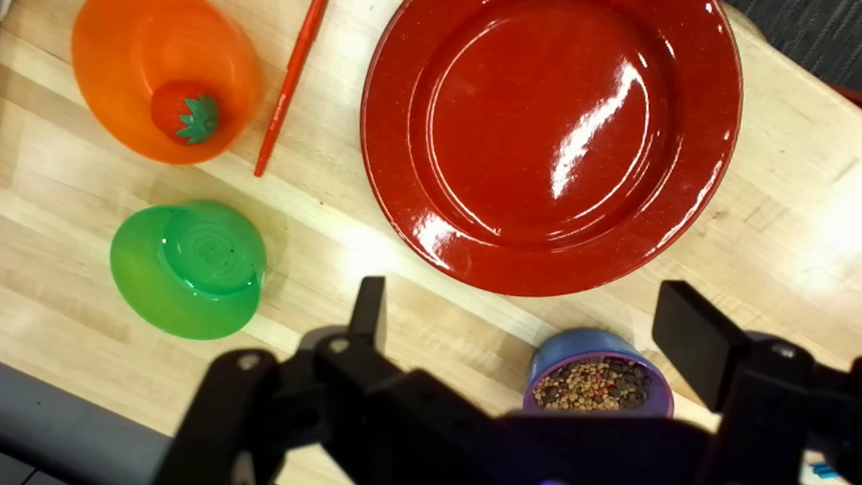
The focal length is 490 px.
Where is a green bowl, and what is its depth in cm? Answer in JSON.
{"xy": [186, 246], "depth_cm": 43.0}
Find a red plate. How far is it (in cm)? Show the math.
Pixel: (552, 106)
Opposite edges: (363, 147), (733, 147)
Span in pixels = 733 − 363 = 370 px
Actual span ≈ 25.8 cm
Distance = focal length × actual span ÷ span in pixels = 490 × 25.8 ÷ 370 = 34.2 cm
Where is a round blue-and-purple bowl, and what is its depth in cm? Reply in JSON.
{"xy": [579, 344], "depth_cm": 40.5}
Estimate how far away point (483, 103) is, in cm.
36.1
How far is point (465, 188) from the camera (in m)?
0.387
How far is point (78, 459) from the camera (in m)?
1.899
